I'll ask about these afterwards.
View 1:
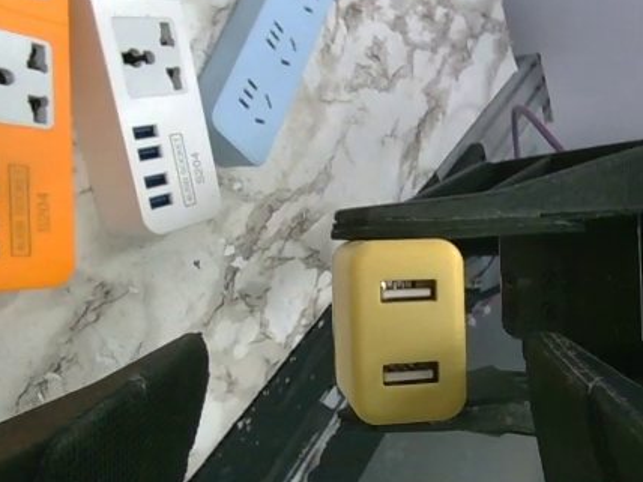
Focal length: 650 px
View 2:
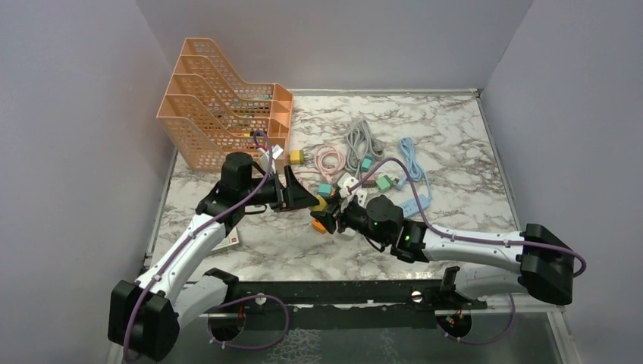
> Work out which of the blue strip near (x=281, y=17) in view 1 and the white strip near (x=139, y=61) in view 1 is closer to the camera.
the white strip
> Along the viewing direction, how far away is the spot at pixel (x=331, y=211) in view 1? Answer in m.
~0.459 m
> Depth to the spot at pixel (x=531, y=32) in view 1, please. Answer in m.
~0.762 m
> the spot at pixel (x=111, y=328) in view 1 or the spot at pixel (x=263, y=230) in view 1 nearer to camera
the spot at pixel (x=111, y=328) in view 1
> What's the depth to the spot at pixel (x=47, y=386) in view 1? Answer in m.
~0.295 m
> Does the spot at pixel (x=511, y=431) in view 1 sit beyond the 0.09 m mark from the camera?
yep
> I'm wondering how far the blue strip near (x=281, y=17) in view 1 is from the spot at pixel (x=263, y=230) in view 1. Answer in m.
~0.124 m
